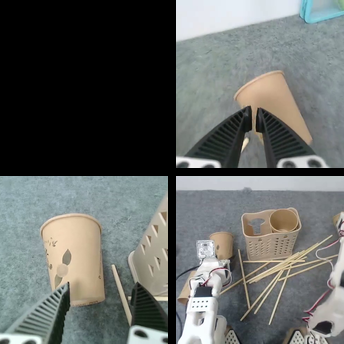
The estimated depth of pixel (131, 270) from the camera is 20.5 centimeters.
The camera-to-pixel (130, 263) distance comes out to 20.6 centimeters.
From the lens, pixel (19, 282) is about 20.4 centimeters away.
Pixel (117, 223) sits 24.2 centimeters from the camera.
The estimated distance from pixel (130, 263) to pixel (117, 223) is 7.2 centimeters.
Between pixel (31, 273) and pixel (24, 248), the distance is 4.0 centimeters.
